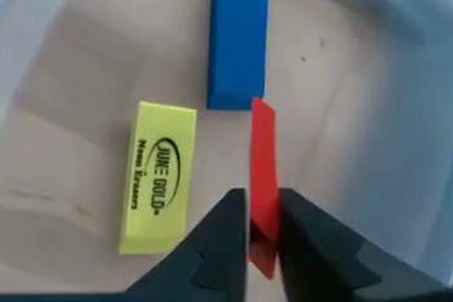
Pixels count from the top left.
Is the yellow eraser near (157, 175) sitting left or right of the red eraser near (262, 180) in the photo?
Left

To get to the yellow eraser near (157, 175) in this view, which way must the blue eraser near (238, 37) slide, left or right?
Left

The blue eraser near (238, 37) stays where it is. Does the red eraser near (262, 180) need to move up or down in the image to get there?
Up

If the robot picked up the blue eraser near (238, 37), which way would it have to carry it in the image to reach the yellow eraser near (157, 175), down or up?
Down

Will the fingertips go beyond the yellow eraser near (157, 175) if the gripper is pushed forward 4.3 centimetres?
Yes

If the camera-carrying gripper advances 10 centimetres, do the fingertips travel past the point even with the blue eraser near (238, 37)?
Yes

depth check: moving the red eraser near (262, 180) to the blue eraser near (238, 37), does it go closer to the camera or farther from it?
Farther

